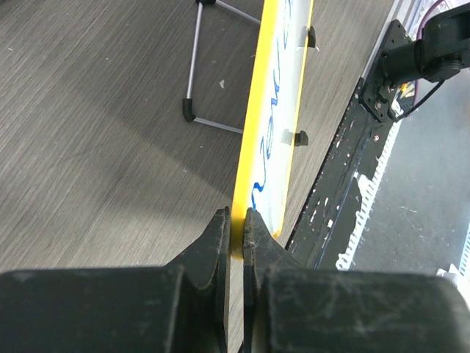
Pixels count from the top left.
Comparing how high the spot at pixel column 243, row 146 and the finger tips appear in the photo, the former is higher.
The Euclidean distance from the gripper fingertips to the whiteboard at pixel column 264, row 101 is 5.4 centimeters.
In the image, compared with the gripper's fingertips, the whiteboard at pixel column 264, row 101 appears higher.
